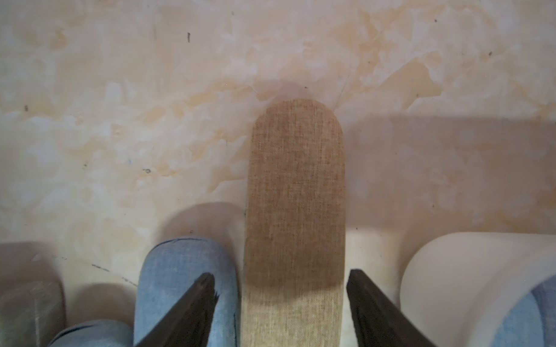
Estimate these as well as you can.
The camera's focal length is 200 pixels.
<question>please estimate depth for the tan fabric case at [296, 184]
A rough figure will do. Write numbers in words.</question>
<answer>one hundred twenty millimetres</answer>
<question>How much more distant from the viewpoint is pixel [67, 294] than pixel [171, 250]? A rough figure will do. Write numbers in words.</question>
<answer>twenty-six millimetres</answer>
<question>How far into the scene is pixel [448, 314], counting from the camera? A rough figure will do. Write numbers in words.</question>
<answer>eighty-eight millimetres</answer>
